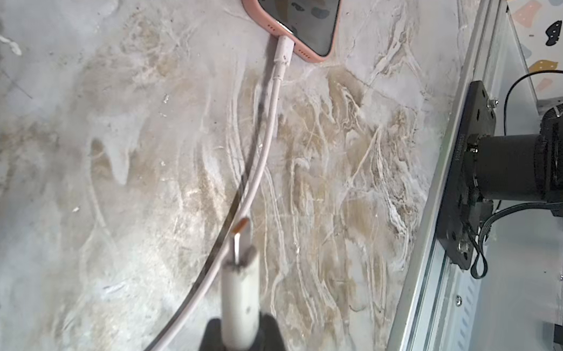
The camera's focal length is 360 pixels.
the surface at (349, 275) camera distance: 266 mm
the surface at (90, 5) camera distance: 133 mm
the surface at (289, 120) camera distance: 222 mm
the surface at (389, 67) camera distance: 309 mm
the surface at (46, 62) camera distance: 122 mm
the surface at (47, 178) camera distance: 126 mm
